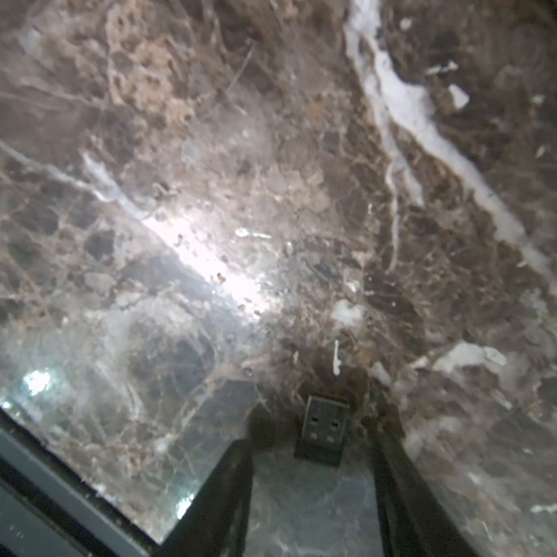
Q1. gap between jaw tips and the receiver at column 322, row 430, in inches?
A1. 0.3 in

